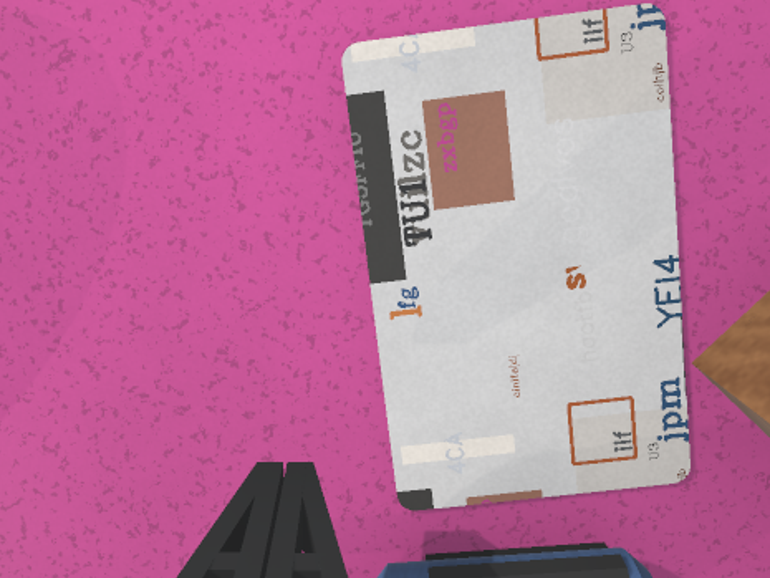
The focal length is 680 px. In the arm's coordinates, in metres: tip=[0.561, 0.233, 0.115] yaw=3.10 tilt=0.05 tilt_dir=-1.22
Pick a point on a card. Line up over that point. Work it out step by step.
Card: pixel (524, 255)
Spot straight below the gripper: (296, 430)
Gap right in the picture ≈ 0.041 m
Gap up in the picture ≈ 0.034 m
Picture right, in the arm's axes = (cos(yaw), sin(yaw)) = (cos(3.10), sin(3.10)) = (-0.999, 0.042)
Picture up, in the arm's axes = (-sin(yaw), cos(yaw)) = (-0.042, -0.999)
Move = gap right × picture right + gap up × picture up = 0.041 × (-0.999, 0.042) + 0.034 × (-0.042, -0.999) = (-0.042, -0.032) m
New position = tip + move = (0.561, 0.233) + (-0.042, -0.032) = (0.519, 0.201) m
Length of the move = √((-0.042)² + (-0.032)²) = 0.053 m
Already lined up (within 0.02 m)? 0.053 ≥ 0.02, so no
